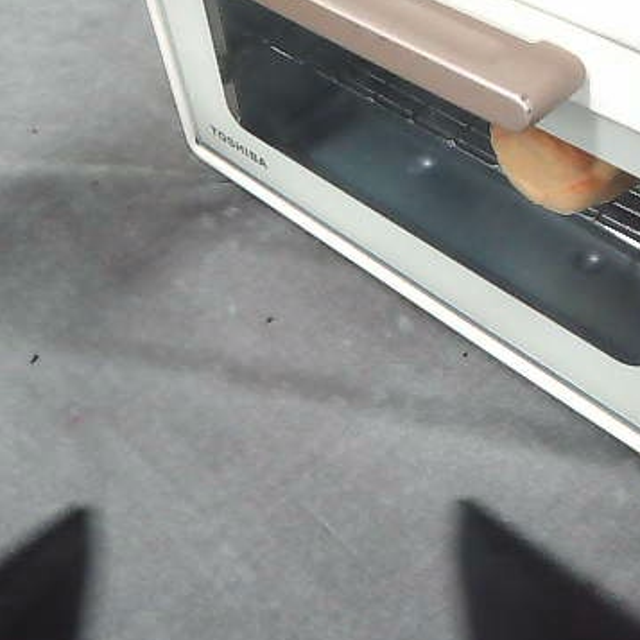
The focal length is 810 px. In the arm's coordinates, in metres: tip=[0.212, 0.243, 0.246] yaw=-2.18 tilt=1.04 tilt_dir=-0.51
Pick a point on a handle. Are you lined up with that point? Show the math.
Handle: pixel (504, 77)
Going straight down, the gripper lands: below the picture
Gap right in the picture ≈ 0.058 m
Gap up in the picture ≈ 0.137 m
Picture right, in the arm's axes = (cos(yaw), sin(yaw)) = (cos(-2.18), sin(-2.18)) = (-0.572, -0.820)
Picture up, in the arm's axes = (-sin(yaw), cos(yaw)) = (0.820, -0.572)
Move = gap right × picture right + gap up × picture up = 0.058 × (-0.572, -0.820) + 0.137 × (0.820, -0.572) = (0.079, -0.126) m
New position = tip + move = (0.212, 0.243) + (0.079, -0.126) = (0.291, 0.117) m
Distance to move = √(0.079² + (-0.126)²) = 0.149 m
Lined up (within 0.02 m)? 0.149 ≥ 0.02, so no
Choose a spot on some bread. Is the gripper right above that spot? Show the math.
Bread: pixel (549, 171)
Going straight down, the gripper lands: below the picture
Gap right in the picture ≈ 0.089 m
Gap up in the picture ≈ 0.182 m
Picture right, in the arm's axes = (cos(yaw), sin(yaw)) = (cos(-2.18), sin(-2.18)) = (-0.572, -0.820)
Picture up, in the arm's axes = (-sin(yaw), cos(yaw)) = (0.820, -0.572)
Move = gap right × picture right + gap up × picture up = 0.089 × (-0.572, -0.820) + 0.182 × (0.820, -0.572) = (0.098, -0.177) m
New position = tip + move = (0.212, 0.243) + (0.098, -0.177) = (0.310, 0.066) m
Distance to move = √(0.098² + (-0.177)²) = 0.202 m
Lined up (within 0.02 m)? 0.202 ≥ 0.02, so no
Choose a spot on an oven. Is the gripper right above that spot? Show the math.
Oven: pixel (334, 22)
Going straight down, the gripper lands: below the picture
Gap right in the picture ≈ 0.014 m
Gap up in the picture ≈ 0.184 m
Picture right, in the arm's axes = (cos(yaw), sin(yaw)) = (cos(-2.18), sin(-2.18)) = (-0.572, -0.820)
Picture up, in the arm's axes = (-sin(yaw), cos(yaw)) = (0.820, -0.572)
Move = gap right × picture right + gap up × picture up = 0.014 × (-0.572, -0.820) + 0.184 × (0.820, -0.572) = (0.143, -0.117) m
New position = tip + move = (0.212, 0.243) + (0.143, -0.117) = (0.355, 0.126) m
Distance to move = √(0.143² + (-0.117)²) = 0.185 m
Lined up (within 0.02 m)? 0.185 ≥ 0.02, so no
